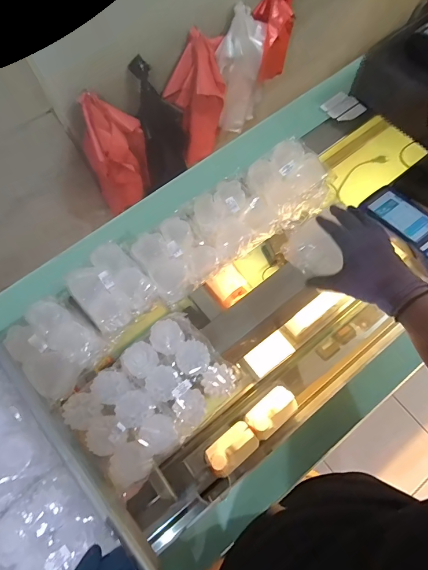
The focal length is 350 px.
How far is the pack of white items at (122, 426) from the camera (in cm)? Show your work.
Endpoints: (80, 391), (147, 476)
Actual span ≈ 17.4 cm
Apparent span = sqrt((147 - 80)^2 + (476 - 391)^2) = 108 px
Depth = focal length * actual span / apparent span = 350 * 17.4 / 108 = 56.4 cm
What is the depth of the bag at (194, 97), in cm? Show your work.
Endpoints: (214, 38), (188, 168)
Actual span ≈ 44.7 cm
Apparent span = sqrt((214 - 188)^2 + (168 - 38)^2) = 133 px
Depth = focal length * actual span / apparent span = 350 * 44.7 / 133 = 117.6 cm
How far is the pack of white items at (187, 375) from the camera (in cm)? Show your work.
Endpoints: (151, 326), (224, 403)
Actual span ≈ 17.9 cm
Apparent span = sqrt((224 - 151)^2 + (403 - 326)^2) = 106 px
Depth = focal length * actual span / apparent span = 350 * 17.9 / 106 = 59.1 cm
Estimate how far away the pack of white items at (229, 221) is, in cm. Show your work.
Endpoints: (201, 195), (245, 255)
Actual span ≈ 14.1 cm
Apparent span = sqrt((245 - 201)^2 + (255 - 195)^2) = 74 px
Depth = focal length * actual span / apparent span = 350 * 14.1 / 74 = 66.7 cm
